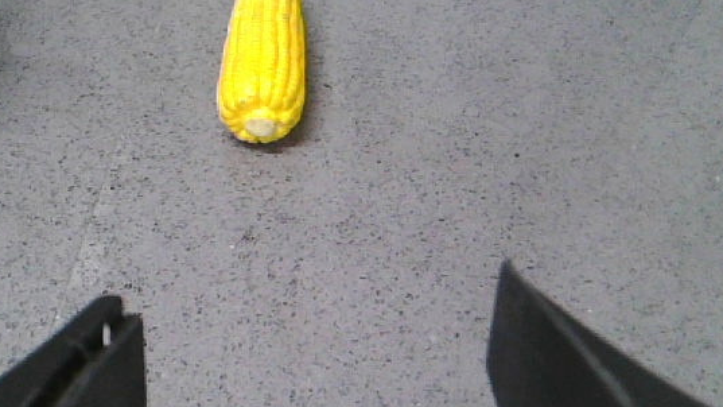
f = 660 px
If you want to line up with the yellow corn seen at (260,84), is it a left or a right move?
left
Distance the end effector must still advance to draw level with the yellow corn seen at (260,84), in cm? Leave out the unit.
26.3
